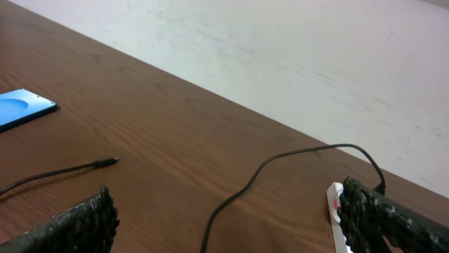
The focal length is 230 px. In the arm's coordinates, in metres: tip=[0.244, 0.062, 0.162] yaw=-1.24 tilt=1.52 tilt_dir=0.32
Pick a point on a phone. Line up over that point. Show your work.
Phone: at (24, 106)
Going straight down, the gripper lands: below the picture
Offset right in the picture ≈ -0.272 m
Offset up in the picture ≈ 0.246 m
Picture right, in the arm's axes = (cos(yaw), sin(yaw)) = (cos(-1.24), sin(-1.24)) = (0.325, -0.946)
Picture up, in the arm's axes = (-sin(yaw), cos(yaw)) = (0.946, 0.325)
Move = offset right · picture right + offset up · picture up = -0.272 · (0.325, -0.946) + 0.246 · (0.946, 0.325) = (0.144, 0.337) m
Goal = tip + move = (0.244, 0.062) + (0.144, 0.337) = (0.388, 0.399) m
Length of the move = √(0.144² + 0.337²) = 0.366 m
Lined up to begin with (within 0.02 m)? 0.366 ≥ 0.02, so no
